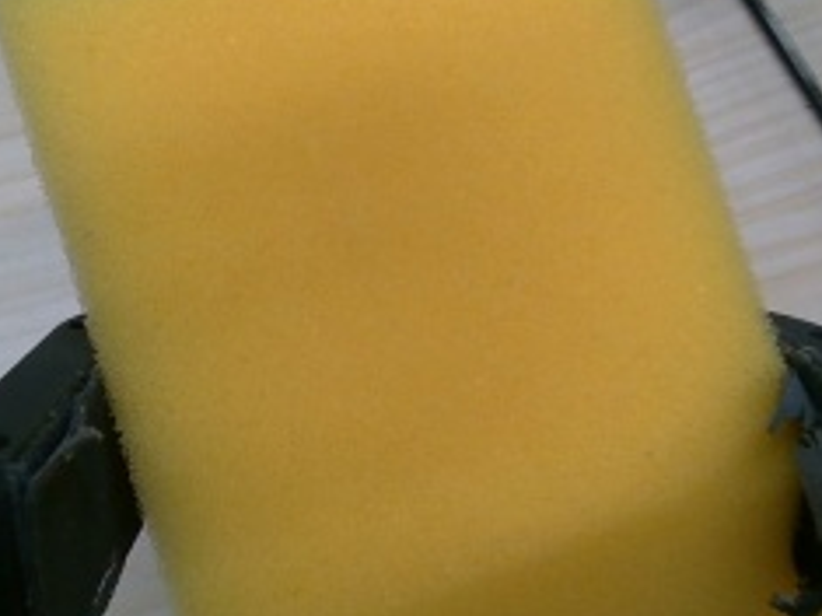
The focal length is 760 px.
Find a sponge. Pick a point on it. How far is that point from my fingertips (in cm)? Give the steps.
Where the fingertips would meet: at (435, 362), depth ≈ 11.4 cm
Sponge: at (438, 355), depth ≈ 7.6 cm
Forward = object depth - fingertip depth = 7.6 - 11.4 = -3.8 cm
Right of the fingertips ≈ -0.3 cm
Down from the fingertips ≈ -0.3 cm
Straight-line distance = √(forward² + right² + down²) = √((-3.8)² + (-0.3)² + (-0.3)²) = 3.8 cm
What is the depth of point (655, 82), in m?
0.082
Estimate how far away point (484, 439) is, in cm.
7.6
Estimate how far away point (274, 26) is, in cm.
7.7
